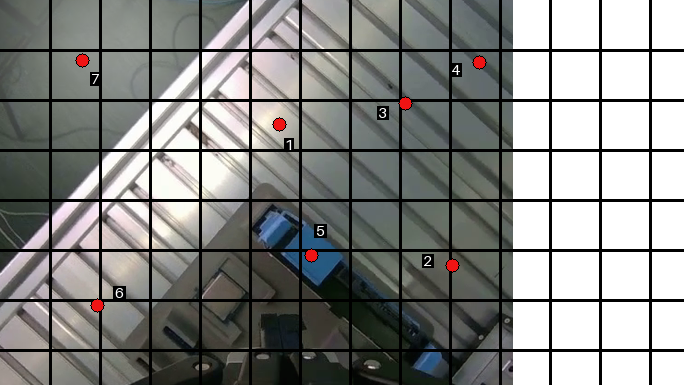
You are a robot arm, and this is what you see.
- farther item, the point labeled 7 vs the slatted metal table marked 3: the point labeled 7
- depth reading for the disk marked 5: 193 mm
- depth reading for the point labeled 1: 357 mm
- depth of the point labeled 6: 349 mm
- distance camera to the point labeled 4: 361 mm
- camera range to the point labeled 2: 354 mm
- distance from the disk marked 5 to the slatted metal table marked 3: 238 mm
